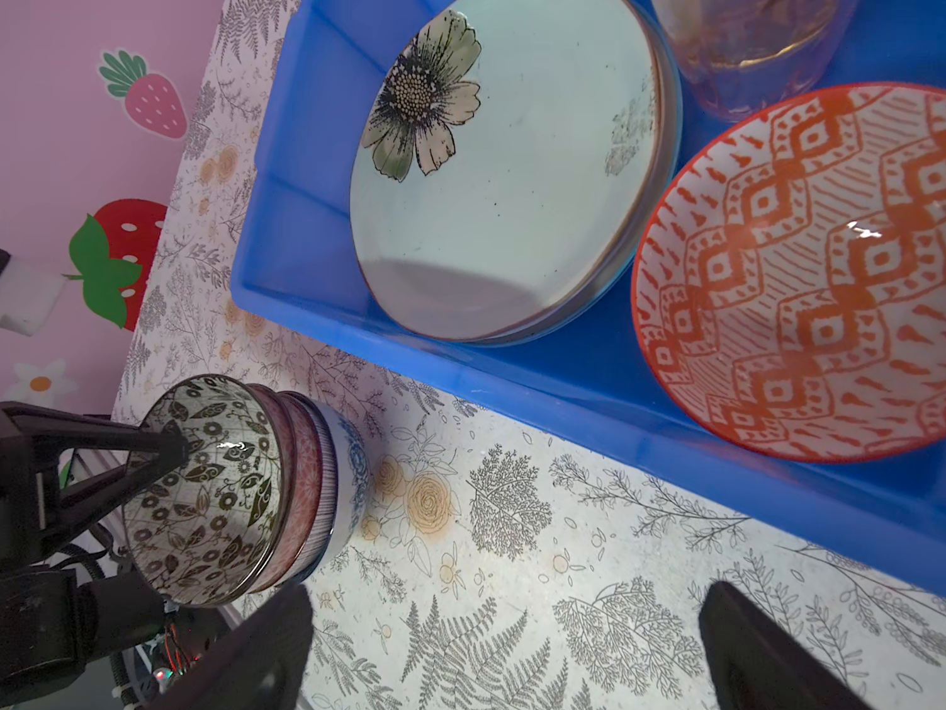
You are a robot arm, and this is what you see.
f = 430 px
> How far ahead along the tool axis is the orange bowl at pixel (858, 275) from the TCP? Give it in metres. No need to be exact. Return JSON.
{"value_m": 0.10}
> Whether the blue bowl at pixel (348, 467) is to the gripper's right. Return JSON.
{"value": false}
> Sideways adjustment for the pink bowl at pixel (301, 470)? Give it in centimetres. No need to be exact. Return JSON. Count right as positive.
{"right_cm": -11}
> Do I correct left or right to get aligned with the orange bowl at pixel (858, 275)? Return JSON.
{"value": "right"}
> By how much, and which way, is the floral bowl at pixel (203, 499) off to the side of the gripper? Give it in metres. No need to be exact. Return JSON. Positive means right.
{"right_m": -0.20}
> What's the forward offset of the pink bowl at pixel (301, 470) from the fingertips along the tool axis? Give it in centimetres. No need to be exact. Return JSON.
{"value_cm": 13}
